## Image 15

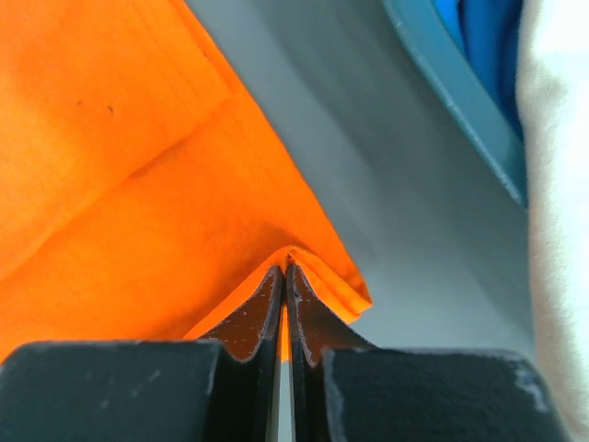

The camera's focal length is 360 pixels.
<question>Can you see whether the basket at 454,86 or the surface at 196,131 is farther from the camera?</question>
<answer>The surface at 196,131 is the farther one.</answer>
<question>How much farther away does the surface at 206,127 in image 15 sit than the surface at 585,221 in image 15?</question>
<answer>Roughly 70 millimeters farther from the camera.</answer>
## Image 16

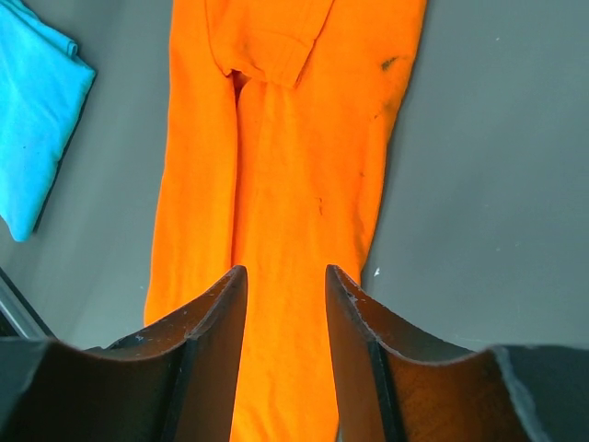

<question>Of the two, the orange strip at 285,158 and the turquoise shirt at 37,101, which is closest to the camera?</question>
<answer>The orange strip is nearer the lens.</answer>
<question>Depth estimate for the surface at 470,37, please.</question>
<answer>Somewhere near 228 millimeters.</answer>
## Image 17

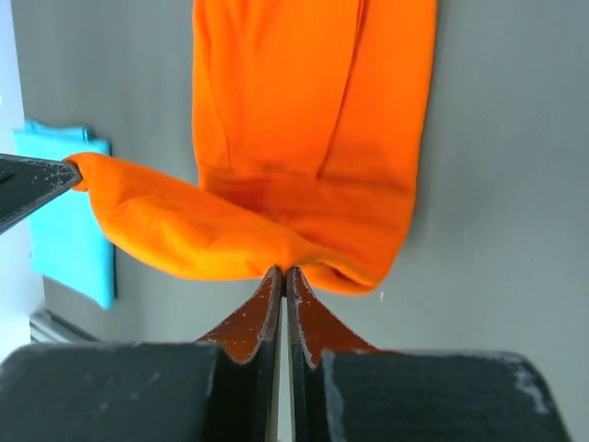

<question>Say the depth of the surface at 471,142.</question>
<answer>Its depth is about 237 millimeters.</answer>
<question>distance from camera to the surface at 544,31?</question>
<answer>About 207 millimeters.</answer>
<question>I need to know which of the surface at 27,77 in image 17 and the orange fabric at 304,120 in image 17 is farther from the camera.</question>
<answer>It's the surface at 27,77 in image 17.</answer>
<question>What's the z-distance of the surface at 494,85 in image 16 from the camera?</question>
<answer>I'd say 223 millimeters.</answer>
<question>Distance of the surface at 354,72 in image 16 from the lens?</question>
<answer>251 millimeters.</answer>
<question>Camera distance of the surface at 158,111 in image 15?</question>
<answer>163 millimeters from the camera.</answer>
